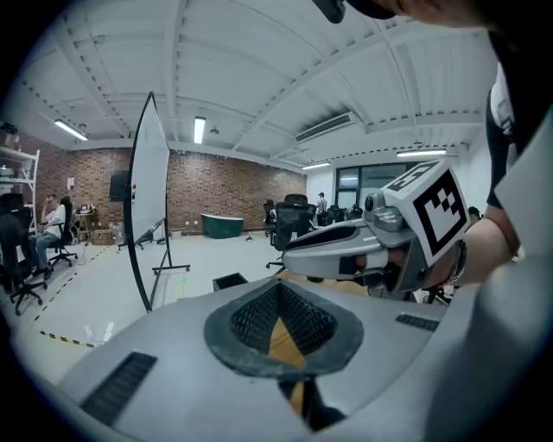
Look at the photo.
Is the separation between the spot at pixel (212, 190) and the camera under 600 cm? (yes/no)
Yes

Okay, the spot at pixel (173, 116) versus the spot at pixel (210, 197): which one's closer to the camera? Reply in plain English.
For the spot at pixel (173, 116) versus the spot at pixel (210, 197), closer to the camera is the spot at pixel (173, 116).

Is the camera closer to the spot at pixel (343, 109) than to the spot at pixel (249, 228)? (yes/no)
Yes

